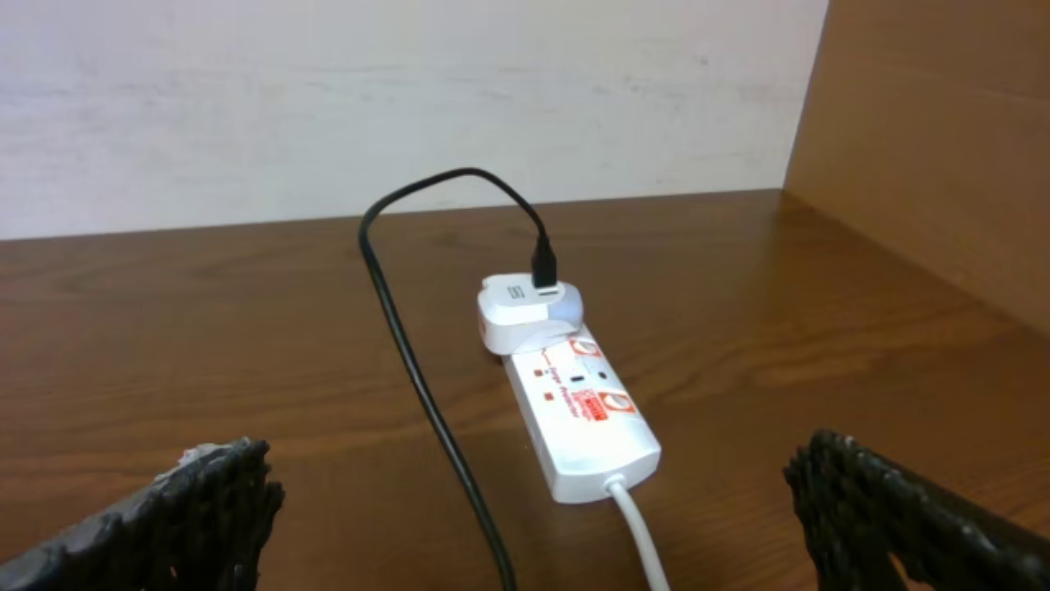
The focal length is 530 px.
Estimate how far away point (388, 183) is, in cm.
59.3
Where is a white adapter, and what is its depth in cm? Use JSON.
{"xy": [527, 314], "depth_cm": 34.9}
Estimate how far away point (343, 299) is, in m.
0.453
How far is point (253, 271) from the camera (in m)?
0.495
